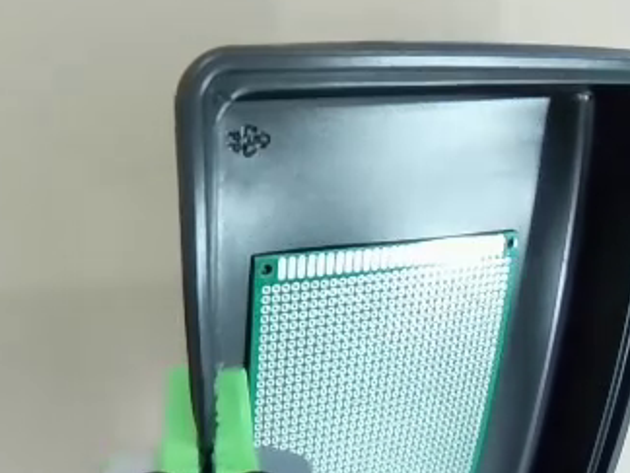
Q1. What's the range from the camera to the surface at (6, 382)? Tell me briefly.
A1. The camera is 214 millimeters from the surface at (6, 382).

Q2. What's the range from the camera to the surface at (384, 74)? Tell me briefly.
A2. The camera is 131 millimeters from the surface at (384, 74).

Q3. What's the range from the camera to the surface at (547, 125)? Tell me briefly.
A3. The camera is 182 millimeters from the surface at (547, 125).

Q4. What's the range from the camera to the surface at (506, 12)? Tell me briefly.
A4. The camera is 281 millimeters from the surface at (506, 12).

Q5. What's the range from the camera to the surface at (454, 90)? Tell me briefly.
A5. The camera is 163 millimeters from the surface at (454, 90).

Q6. What's the range from the camera to the surface at (139, 322)? Tell me briefly.
A6. The camera is 232 millimeters from the surface at (139, 322).

Q7. Estimate the distance that separates the surface at (88, 464) and the surface at (6, 382). Tell me briefly.
A7. Close to 45 millimeters.

Q8. Need depth of the surface at (88, 464) from the camera. Tell me briefly.
A8. Its depth is about 235 millimeters.

